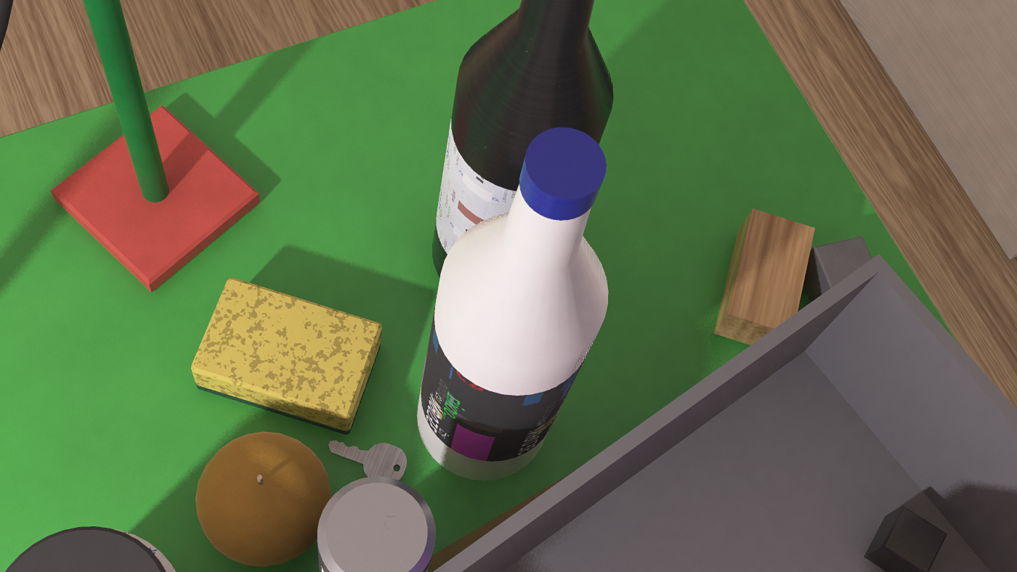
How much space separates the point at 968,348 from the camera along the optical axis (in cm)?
166.6

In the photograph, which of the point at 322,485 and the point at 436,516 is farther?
the point at 436,516

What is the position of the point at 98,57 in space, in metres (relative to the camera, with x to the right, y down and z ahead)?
(-0.544, -0.303, 1.685)

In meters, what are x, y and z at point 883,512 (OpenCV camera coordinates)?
(0.217, 0.131, 0.736)

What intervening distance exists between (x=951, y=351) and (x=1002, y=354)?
43.36 inches

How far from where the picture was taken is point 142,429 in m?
0.710

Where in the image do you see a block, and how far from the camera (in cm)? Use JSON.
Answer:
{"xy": [763, 276], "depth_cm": 75.7}

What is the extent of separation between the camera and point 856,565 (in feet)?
2.367

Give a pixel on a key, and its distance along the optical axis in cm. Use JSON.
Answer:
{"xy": [374, 459], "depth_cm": 71.5}

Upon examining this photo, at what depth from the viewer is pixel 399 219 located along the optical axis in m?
0.781

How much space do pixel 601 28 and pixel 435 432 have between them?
0.322 metres

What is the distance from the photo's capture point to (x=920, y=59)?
1.745 metres

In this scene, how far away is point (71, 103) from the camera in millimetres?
1653

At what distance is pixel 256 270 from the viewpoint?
29.78 inches

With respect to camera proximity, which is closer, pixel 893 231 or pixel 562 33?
pixel 562 33

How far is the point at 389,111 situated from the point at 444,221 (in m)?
0.133

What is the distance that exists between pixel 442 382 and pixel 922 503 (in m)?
0.311

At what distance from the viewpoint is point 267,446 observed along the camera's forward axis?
65.4cm

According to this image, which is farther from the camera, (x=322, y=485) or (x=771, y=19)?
(x=771, y=19)
